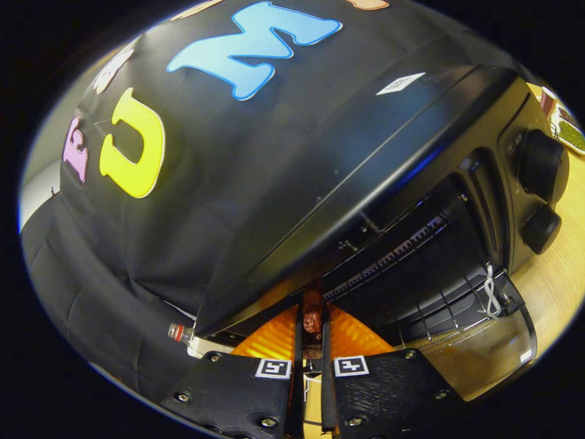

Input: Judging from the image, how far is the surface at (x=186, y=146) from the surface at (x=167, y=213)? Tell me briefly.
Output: It comes to 22.7cm.
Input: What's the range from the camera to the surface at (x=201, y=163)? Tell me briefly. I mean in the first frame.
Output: 39.4cm or so.
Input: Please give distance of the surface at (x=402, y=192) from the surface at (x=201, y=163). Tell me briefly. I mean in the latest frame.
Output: approx 43.4cm
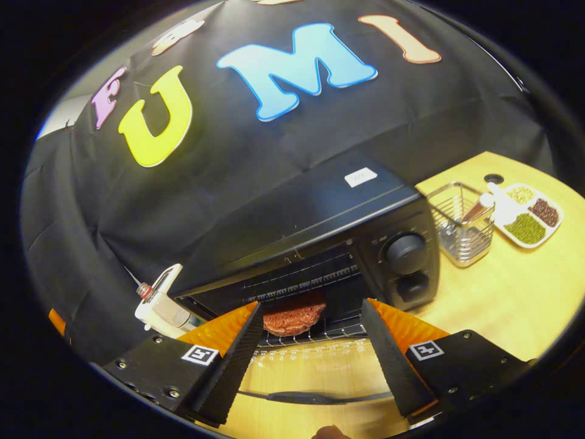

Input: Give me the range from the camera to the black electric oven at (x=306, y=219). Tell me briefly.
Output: It's 17.1cm away.
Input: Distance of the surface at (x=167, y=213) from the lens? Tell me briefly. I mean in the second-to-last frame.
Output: About 47.5cm from the camera.
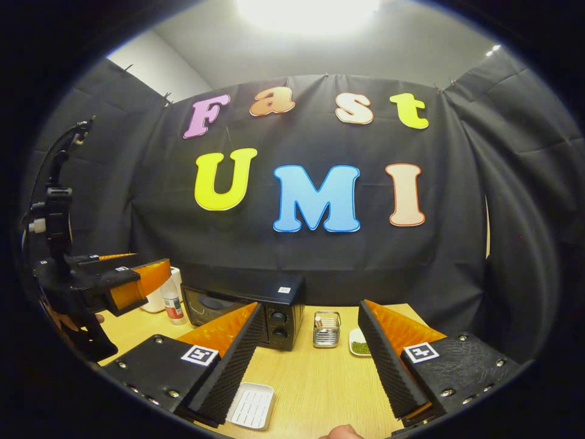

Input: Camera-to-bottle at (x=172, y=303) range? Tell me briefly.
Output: Estimated at 46.5cm.
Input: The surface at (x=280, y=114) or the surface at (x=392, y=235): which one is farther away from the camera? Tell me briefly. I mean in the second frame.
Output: The surface at (x=280, y=114), it's more distant.
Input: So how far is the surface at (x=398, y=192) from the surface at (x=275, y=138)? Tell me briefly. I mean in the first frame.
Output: Roughly 34.7cm in a straight line.
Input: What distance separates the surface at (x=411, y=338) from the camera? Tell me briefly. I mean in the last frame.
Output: Approximately 7.1cm.
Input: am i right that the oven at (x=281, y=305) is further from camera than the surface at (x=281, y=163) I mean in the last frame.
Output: No
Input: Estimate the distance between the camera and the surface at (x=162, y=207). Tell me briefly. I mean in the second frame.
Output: I'd estimate 54.3cm.
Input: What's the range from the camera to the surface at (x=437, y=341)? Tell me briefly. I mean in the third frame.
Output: Maybe 5.6cm.
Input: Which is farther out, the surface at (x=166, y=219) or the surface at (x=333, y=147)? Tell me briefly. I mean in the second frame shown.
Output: The farther one is the surface at (x=166, y=219).
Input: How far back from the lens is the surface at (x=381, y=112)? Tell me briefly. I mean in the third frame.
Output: Close to 73.2cm.
